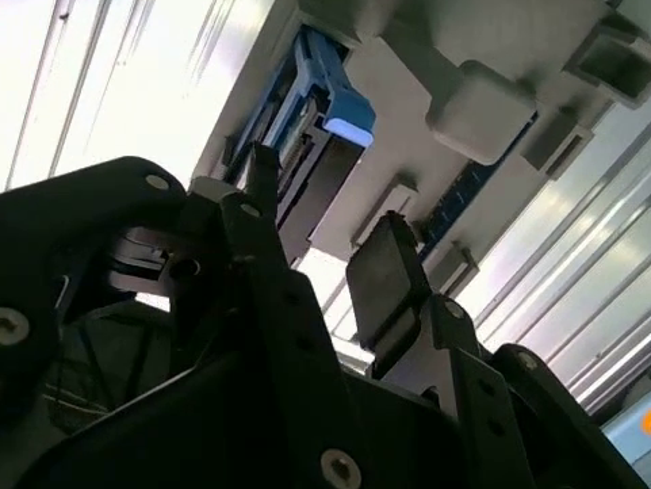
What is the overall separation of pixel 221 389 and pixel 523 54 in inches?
12.16

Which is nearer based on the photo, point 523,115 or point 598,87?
point 523,115

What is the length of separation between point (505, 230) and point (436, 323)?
0.302 m

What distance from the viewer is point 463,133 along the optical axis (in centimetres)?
19.6

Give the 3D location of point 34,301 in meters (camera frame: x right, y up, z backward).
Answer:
(-0.037, -0.007, -0.066)

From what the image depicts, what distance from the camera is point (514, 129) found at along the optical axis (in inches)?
7.74

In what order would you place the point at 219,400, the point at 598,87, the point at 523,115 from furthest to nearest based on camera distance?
the point at 598,87 → the point at 523,115 → the point at 219,400

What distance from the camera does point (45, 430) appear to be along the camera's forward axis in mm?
63

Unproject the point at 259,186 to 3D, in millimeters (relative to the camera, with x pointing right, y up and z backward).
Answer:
(-16, 14, -128)

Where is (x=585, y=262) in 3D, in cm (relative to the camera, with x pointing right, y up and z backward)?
(19.7, -1.3, -42.1)

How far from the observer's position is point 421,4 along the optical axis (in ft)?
0.993

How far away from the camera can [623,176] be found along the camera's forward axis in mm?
383

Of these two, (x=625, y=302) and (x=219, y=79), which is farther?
(x=625, y=302)

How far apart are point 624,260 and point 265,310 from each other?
413 millimetres

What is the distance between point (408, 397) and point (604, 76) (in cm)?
29.0

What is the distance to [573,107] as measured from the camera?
0.343 m

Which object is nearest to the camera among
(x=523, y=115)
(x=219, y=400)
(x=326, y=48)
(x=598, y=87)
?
(x=219, y=400)

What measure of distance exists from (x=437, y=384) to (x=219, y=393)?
0.042 metres

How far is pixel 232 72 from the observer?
320 millimetres

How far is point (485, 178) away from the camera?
0.335m

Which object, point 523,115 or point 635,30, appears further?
point 635,30

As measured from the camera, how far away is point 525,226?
0.398 m

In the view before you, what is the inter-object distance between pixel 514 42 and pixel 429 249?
0.135 metres
